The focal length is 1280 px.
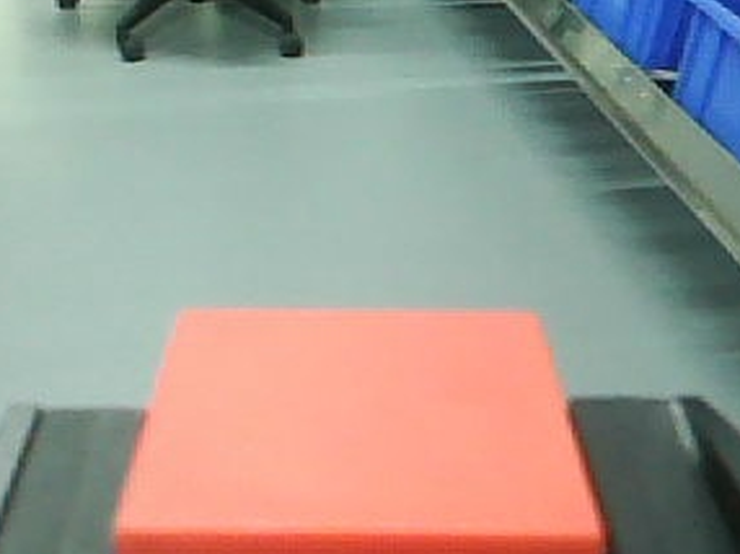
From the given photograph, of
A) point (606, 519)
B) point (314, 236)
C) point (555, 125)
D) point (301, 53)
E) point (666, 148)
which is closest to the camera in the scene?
point (606, 519)

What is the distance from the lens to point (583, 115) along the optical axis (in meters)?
2.613

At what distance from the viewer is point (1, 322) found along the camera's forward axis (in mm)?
1898

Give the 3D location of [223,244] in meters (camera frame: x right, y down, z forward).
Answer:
(-0.242, -0.054, 2.116)

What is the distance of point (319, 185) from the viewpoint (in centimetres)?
230.7

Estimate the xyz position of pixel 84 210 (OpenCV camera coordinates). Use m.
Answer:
(-0.493, -0.114, 2.195)

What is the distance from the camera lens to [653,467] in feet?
0.323

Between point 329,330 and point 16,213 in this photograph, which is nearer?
point 329,330

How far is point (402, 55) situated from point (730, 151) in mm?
1341

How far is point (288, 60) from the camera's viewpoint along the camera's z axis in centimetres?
282.9

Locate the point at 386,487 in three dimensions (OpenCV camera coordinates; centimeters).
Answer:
(0.1, 1.4, 8.9)

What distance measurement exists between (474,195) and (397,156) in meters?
0.207

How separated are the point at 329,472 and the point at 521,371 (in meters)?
0.021

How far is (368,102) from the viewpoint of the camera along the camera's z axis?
2630 millimetres

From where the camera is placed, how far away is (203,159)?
2384 mm

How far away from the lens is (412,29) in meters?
3.013

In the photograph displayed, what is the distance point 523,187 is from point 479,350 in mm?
2242

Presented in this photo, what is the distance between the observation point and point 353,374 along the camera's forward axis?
9.9cm

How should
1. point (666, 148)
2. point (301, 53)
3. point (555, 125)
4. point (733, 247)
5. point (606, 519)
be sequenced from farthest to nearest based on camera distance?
point (301, 53)
point (555, 125)
point (666, 148)
point (733, 247)
point (606, 519)

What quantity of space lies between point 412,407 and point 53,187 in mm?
2249

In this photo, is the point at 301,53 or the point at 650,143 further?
the point at 301,53

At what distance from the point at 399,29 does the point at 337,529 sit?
2.988 m

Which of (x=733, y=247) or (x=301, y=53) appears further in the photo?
(x=301, y=53)
